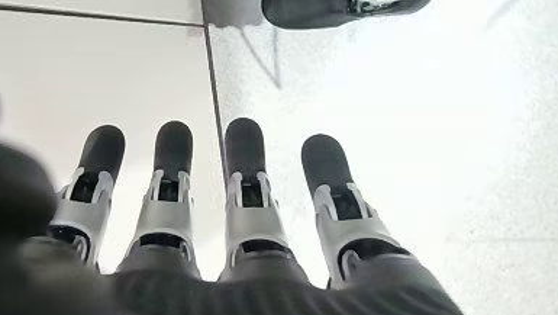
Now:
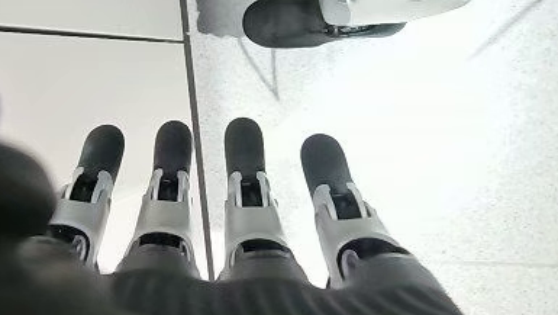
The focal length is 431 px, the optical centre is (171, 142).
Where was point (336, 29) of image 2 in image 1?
[359, 8]
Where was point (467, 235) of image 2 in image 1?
[495, 213]
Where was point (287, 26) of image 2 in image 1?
[309, 7]
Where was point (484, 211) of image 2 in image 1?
[513, 188]
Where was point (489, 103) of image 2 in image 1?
[517, 79]
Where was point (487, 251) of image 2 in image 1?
[516, 229]
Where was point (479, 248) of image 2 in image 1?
[507, 226]
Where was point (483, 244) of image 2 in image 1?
[512, 222]
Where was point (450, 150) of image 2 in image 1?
[477, 127]
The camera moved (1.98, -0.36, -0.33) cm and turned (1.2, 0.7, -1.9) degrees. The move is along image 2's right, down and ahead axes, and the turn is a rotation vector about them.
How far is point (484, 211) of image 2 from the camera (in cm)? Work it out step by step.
Match in image 1: (513, 188)
Lens distortion: small
Corrected for the turn = (513, 188) rotated by (-1.2, -0.7, 1.9) degrees = (504, 208)
Parallax in x = 504 - 484 = 20 px
Pixels from centre = 504 - 171 = 333 px
Depth = (focal length × move right - pixels from centre × move ahead) / parallax = (431 × 1.98 - 333 × (-0.33)) / 20 = (853.38 - (-109.89)) / 20 = 963.27 / 20 = 48.2 cm
